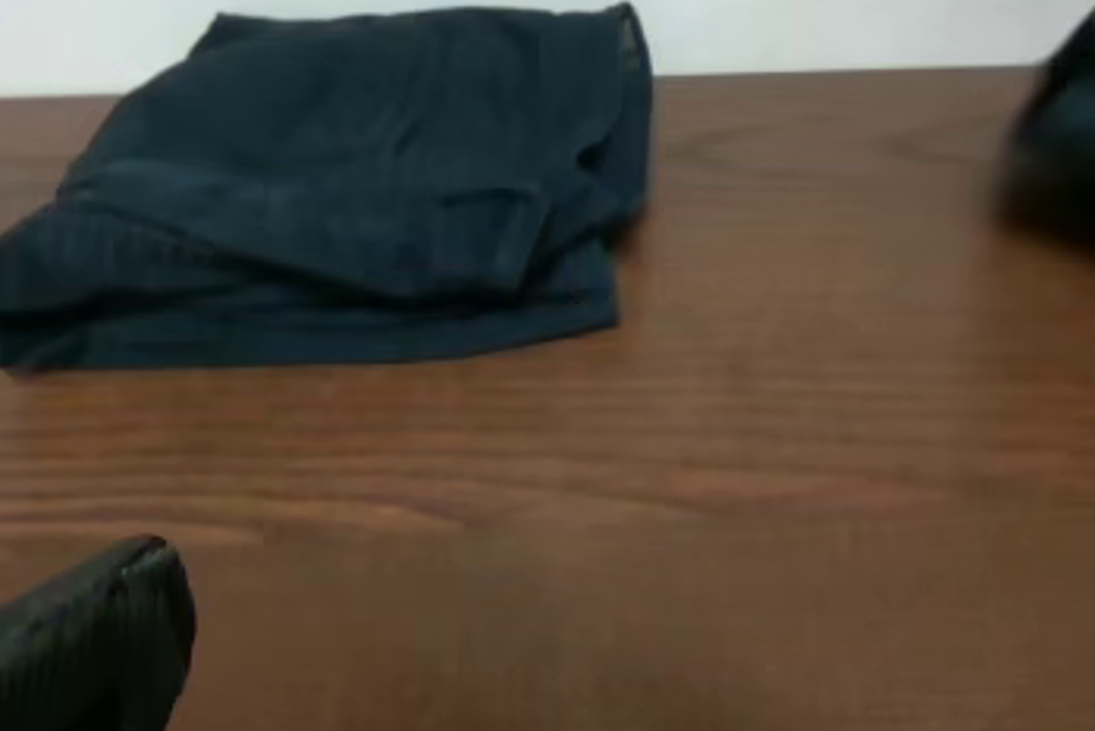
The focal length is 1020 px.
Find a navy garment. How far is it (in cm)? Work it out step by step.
Location: (346, 199)
Edges: (58, 195), (647, 179)
Size in pixels = √((647 − 58)² + (195 − 179)²) = 589 px
Real size ≈ 23.7 cm
Distance = focal length × real size ÷ size in pixels = 1020 × 23.7 ÷ 589 = 41.0 cm
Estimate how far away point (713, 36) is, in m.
0.601
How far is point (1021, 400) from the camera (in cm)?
36.7
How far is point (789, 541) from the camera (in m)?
0.313
